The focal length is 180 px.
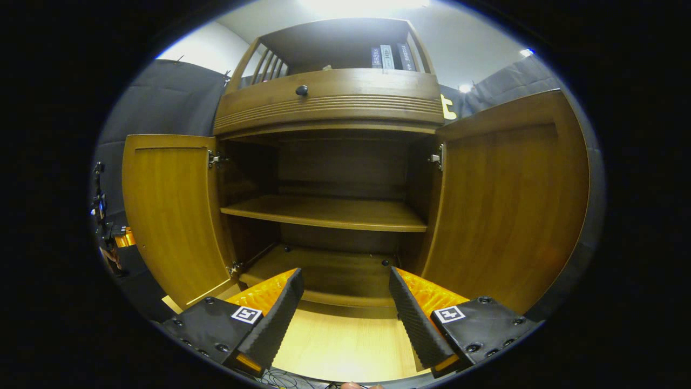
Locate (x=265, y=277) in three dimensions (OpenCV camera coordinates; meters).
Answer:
(-0.267, 0.296, 0.478)

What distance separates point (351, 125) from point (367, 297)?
510 millimetres

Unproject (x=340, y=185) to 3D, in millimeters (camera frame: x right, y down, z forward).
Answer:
(-22, -60, 675)

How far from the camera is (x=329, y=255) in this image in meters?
0.695

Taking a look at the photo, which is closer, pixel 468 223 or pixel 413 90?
pixel 468 223

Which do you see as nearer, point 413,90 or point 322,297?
point 413,90

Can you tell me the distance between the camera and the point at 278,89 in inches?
12.04

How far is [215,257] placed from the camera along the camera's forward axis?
0.370 meters

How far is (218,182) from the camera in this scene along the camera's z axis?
38.7 cm

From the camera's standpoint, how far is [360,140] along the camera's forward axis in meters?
0.632

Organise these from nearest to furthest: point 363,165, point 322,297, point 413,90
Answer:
point 413,90
point 322,297
point 363,165

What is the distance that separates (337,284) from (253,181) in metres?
0.492

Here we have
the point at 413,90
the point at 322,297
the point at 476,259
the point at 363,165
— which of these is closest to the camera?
the point at 476,259

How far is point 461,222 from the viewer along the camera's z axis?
0.213 m

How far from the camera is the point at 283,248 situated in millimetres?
712

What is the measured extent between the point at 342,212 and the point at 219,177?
36.6 cm

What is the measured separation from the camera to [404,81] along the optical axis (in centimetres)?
27.0

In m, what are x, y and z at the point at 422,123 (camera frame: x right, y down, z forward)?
(0.149, -0.165, 0.287)

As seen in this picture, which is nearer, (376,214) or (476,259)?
(476,259)

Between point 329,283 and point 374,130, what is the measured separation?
515 mm

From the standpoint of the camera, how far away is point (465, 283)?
17.0 centimetres

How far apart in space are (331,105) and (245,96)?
0.249 meters

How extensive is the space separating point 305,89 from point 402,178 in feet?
1.615
